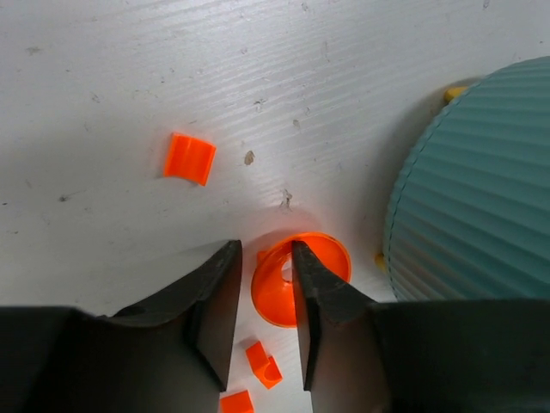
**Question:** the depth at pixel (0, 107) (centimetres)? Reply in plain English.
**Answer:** The estimated depth of pixel (0, 107) from the camera is 10.6 cm.

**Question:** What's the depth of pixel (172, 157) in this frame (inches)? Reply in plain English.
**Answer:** The estimated depth of pixel (172, 157) from the camera is 4.9 in.

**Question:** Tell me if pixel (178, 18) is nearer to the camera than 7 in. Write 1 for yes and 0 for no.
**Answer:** 1

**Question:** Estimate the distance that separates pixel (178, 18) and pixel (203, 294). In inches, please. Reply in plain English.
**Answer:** Between pixel (178, 18) and pixel (203, 294), the distance is 3.6 in.

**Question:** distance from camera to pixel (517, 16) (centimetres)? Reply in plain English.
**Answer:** Seen from the camera, pixel (517, 16) lies at a depth of 15.9 cm.

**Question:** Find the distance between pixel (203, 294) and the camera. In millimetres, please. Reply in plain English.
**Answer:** Looking through the camera, pixel (203, 294) is about 86 mm away.

